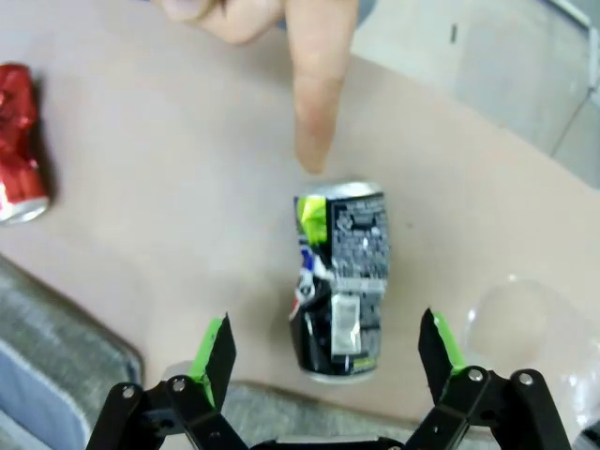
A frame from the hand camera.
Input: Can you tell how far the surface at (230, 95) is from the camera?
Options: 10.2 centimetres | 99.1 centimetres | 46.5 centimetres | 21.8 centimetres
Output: 21.8 centimetres
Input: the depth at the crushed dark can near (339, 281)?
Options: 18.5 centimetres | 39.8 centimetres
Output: 18.5 centimetres
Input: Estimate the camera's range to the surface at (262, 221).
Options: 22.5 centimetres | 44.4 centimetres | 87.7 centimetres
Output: 22.5 centimetres
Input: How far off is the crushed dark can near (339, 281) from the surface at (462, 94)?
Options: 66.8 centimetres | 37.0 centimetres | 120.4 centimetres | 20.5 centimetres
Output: 120.4 centimetres
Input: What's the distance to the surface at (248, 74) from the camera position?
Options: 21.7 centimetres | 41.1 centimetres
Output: 21.7 centimetres
